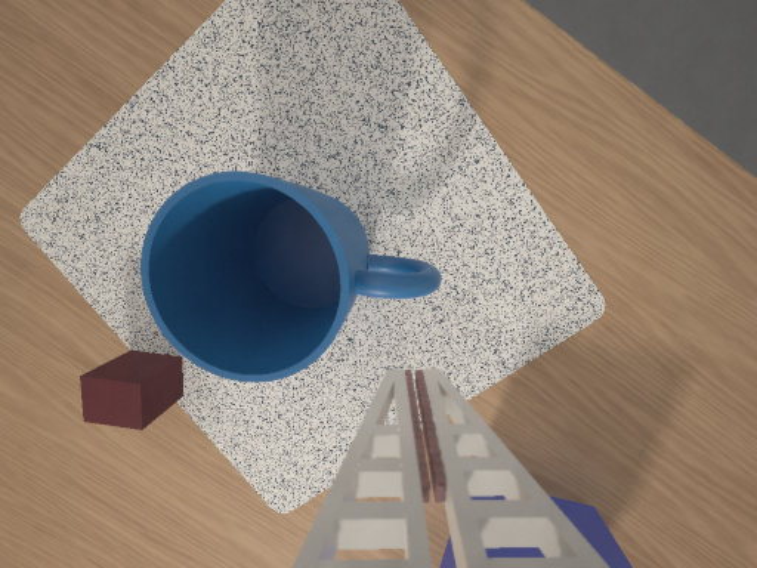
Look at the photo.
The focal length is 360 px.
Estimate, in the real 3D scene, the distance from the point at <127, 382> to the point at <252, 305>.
approximately 8.3 centimetres
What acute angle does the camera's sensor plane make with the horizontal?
approximately 13 degrees
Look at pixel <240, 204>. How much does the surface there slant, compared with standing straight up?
approximately 2 degrees
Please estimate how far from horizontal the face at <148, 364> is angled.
approximately 90 degrees
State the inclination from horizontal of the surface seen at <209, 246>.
approximately 89 degrees
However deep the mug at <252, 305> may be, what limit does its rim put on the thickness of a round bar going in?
approximately 7.0 centimetres
